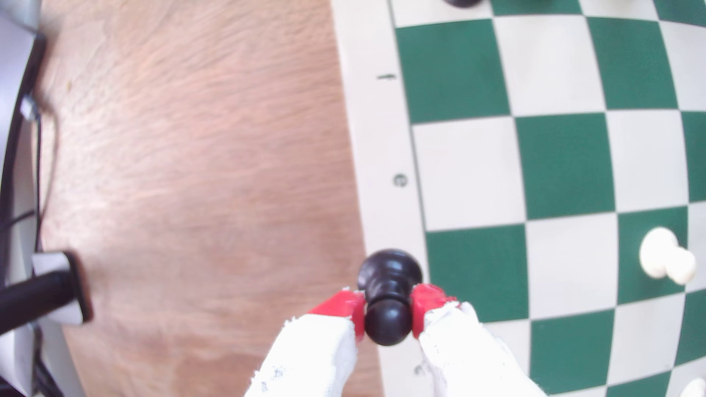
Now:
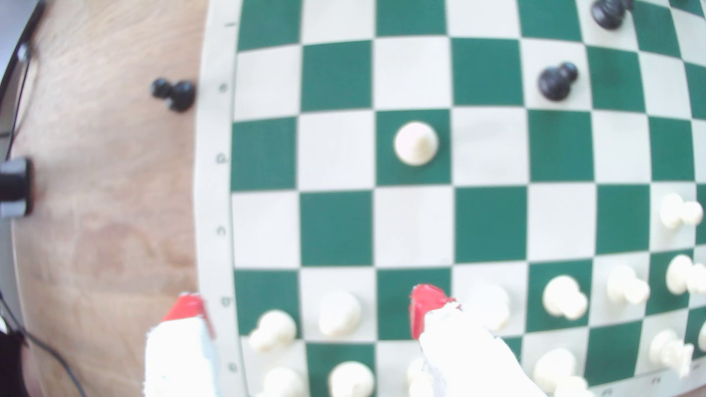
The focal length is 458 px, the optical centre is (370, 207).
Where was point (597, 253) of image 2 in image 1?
out of view
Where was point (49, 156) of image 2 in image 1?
[103, 255]
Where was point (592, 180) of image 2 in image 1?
out of view
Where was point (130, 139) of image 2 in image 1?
[243, 248]
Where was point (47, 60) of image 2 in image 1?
[68, 120]
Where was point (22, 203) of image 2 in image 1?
[76, 310]
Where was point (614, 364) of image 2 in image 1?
out of view
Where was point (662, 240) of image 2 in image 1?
out of view
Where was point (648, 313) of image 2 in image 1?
out of view
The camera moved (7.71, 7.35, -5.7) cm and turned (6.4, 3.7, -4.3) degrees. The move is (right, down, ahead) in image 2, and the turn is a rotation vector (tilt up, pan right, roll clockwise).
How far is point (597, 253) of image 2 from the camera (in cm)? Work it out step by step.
Same point in image 1: out of view, so can't triangulate
Estimated depth ≈ 20.6 cm
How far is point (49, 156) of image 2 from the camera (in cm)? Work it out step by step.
Same point in image 1: (103, 255)
Lens distortion: too large to triangulate
Estimated depth ≈ 24.4 cm
